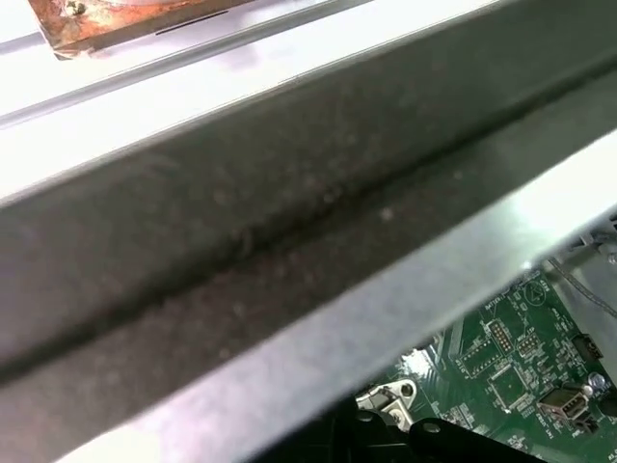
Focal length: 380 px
Prompt: Is the motherboard at pixel (521, 357) out past 0.084 metres from the camera?
Response: Yes.

Prompt: how far between pixel (228, 21) and pixel (522, 442)
(Unit: m)
Response: 0.27

Prompt: What depth does the camera see pixel (522, 442) at? (Unit: m)
Response: 0.17

Prompt: Say the depth of pixel (497, 410). (Unit: m)
Response: 0.18

Prompt: Next: pixel (255, 60) or pixel (527, 334), which is closer to the camera?
Response: pixel (527, 334)

Prompt: Quick one: depth of pixel (530, 376)? (Unit: m)
Response: 0.18

Prompt: Please report the distance between the lens and pixel (228, 21). (Unit: m)
Response: 0.22

